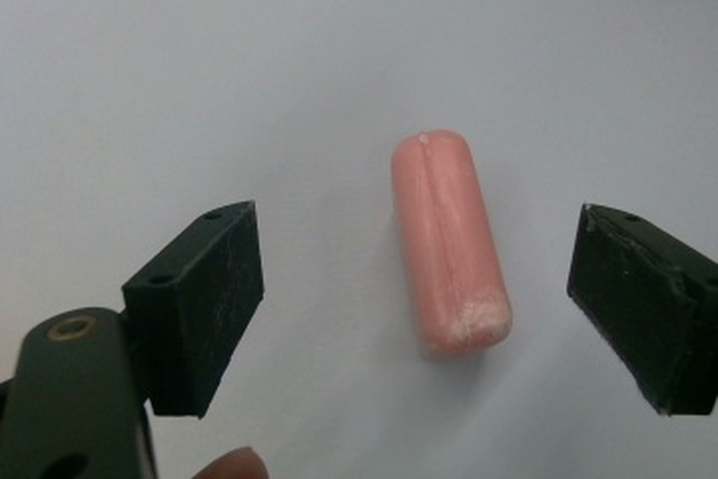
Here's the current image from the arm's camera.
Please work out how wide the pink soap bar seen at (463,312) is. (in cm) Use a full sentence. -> The estimated width of the pink soap bar seen at (463,312) is 2.9 cm.
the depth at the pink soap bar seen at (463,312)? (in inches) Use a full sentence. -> The camera sees the pink soap bar seen at (463,312) at a depth of 5.2 in.
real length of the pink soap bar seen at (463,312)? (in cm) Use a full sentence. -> Measured end to end, the pink soap bar seen at (463,312) is approximately 7.7 cm.
